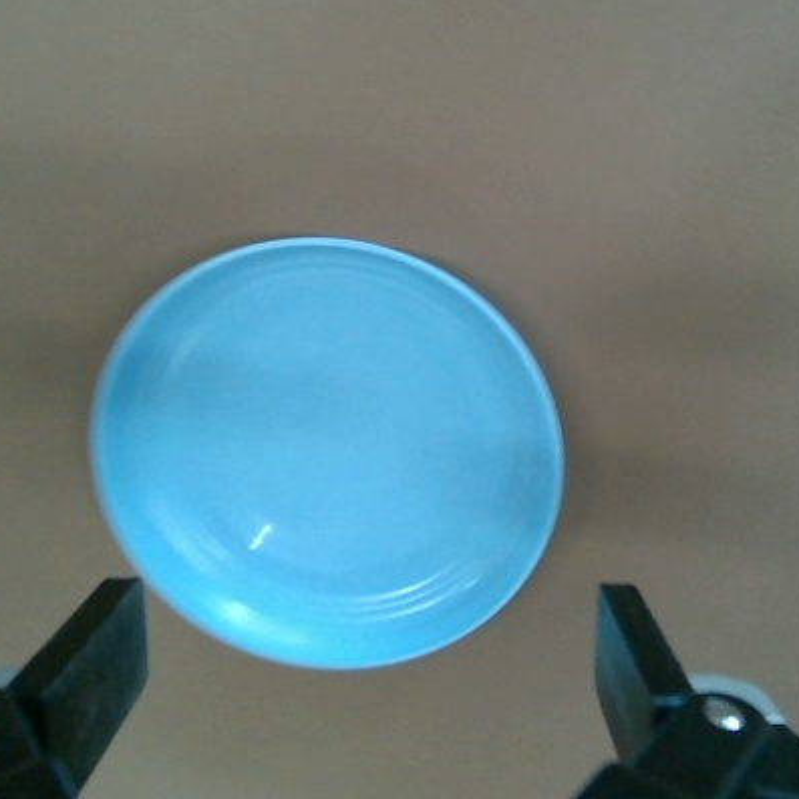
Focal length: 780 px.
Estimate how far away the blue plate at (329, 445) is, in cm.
33.4
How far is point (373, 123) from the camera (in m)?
0.313
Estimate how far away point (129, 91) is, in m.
0.314
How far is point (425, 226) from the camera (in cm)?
32.3
